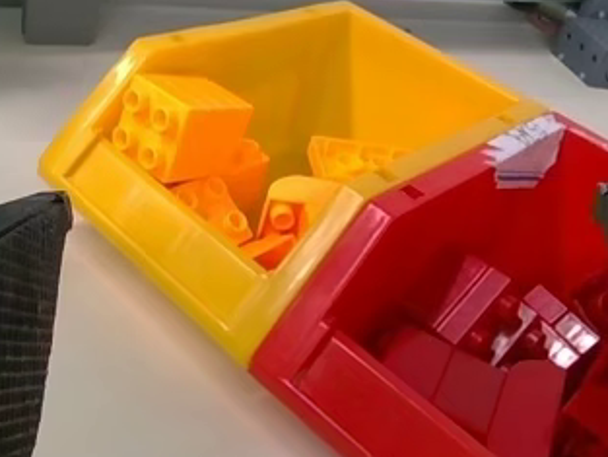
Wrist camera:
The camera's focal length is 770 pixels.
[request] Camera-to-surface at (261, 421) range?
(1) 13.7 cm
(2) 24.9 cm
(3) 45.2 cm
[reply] 2
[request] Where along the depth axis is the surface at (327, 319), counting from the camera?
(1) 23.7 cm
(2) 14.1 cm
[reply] 1
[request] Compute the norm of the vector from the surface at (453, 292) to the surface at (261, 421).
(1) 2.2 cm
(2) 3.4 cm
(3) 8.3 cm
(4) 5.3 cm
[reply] 3
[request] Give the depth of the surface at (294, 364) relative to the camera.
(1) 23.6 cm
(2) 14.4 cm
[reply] 1
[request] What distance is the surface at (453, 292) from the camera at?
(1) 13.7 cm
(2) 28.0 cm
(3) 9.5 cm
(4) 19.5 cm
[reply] 2
